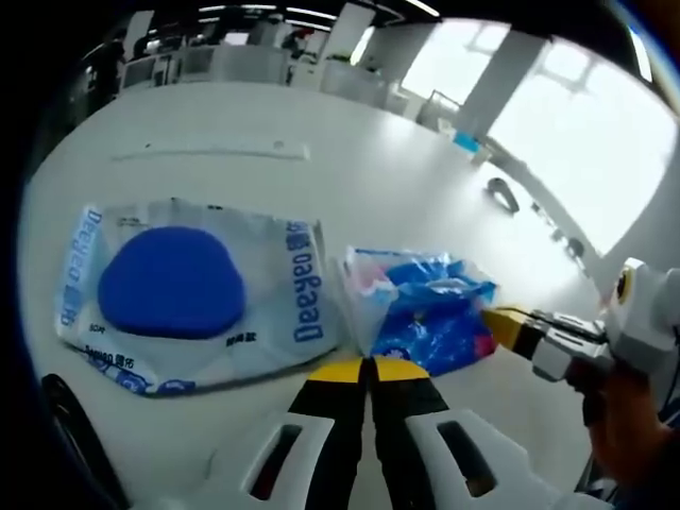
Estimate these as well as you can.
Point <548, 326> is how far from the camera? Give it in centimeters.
~12.6 centimeters
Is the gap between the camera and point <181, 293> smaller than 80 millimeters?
no
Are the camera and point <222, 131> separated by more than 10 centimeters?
yes
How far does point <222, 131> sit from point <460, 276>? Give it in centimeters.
~36.0 centimeters
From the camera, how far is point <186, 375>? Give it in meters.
~0.078 meters
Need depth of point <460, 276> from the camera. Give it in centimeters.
~18.6 centimeters
